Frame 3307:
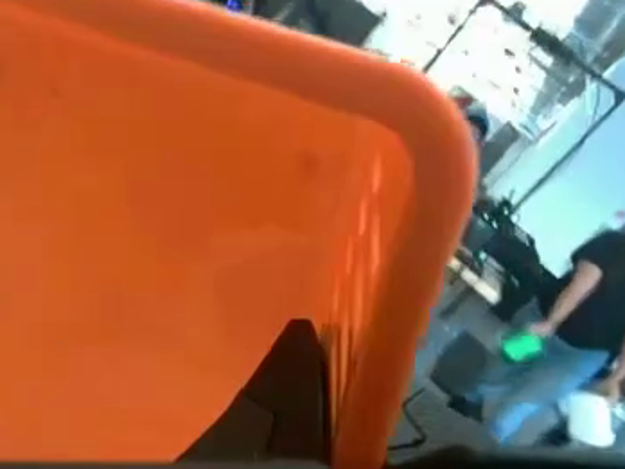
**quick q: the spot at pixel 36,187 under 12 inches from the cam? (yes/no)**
Yes.

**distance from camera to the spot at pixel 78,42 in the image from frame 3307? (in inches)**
Approximately 6.1 inches.

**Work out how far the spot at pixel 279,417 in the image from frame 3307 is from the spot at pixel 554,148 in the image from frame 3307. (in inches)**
Approximately 163.5 inches.

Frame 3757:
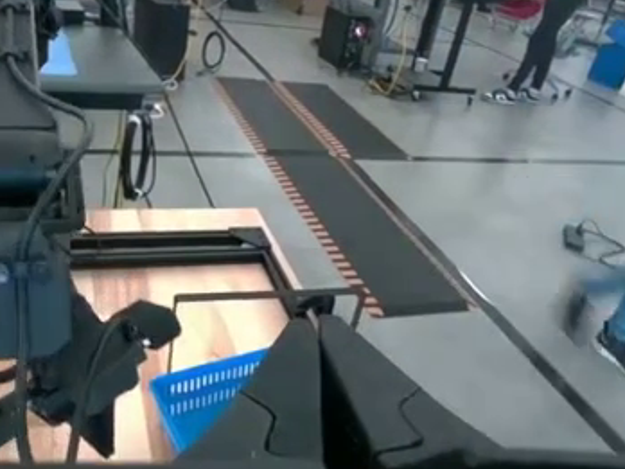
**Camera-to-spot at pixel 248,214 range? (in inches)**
Approximately 42.5 inches.

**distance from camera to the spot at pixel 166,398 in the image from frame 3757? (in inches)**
Approximately 22.4 inches.

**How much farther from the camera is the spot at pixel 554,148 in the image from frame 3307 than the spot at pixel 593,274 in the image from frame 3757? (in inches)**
33.3 inches.

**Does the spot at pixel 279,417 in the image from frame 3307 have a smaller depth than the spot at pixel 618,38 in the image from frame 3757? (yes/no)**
Yes.

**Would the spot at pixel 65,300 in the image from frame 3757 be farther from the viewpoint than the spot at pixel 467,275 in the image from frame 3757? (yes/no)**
No.

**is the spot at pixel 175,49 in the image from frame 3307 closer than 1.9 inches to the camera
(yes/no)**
No.

